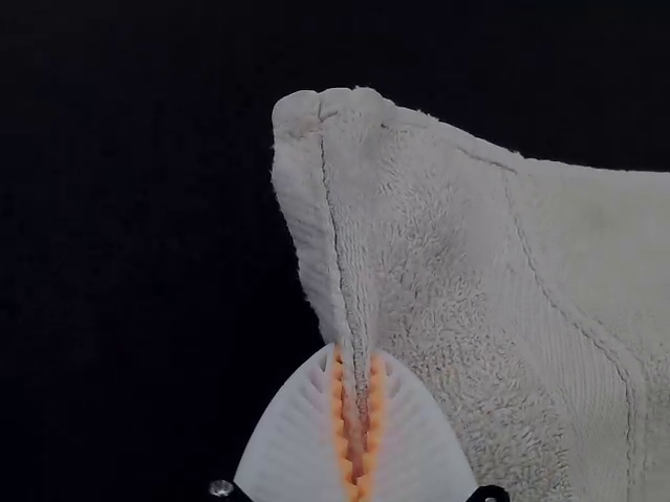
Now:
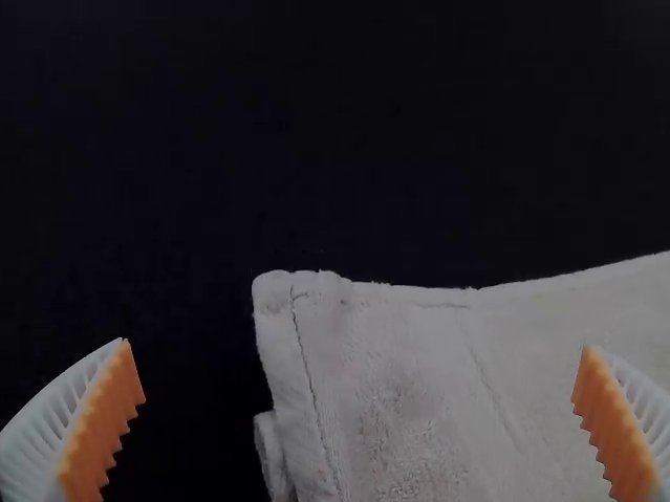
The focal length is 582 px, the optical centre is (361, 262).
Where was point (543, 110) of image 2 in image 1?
out of view
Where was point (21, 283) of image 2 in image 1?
out of view
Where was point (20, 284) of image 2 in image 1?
out of view
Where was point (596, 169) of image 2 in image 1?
out of view
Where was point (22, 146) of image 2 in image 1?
out of view
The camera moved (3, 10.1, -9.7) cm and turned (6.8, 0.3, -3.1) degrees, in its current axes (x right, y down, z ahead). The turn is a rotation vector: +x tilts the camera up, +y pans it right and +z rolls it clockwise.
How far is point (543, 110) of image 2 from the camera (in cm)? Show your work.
In image 1: out of view, so can't triangulate
Depth by eye ≈ 31.7 cm
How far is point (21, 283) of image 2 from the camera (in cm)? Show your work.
In image 1: out of view, so can't triangulate
Depth by eye ≈ 20.0 cm
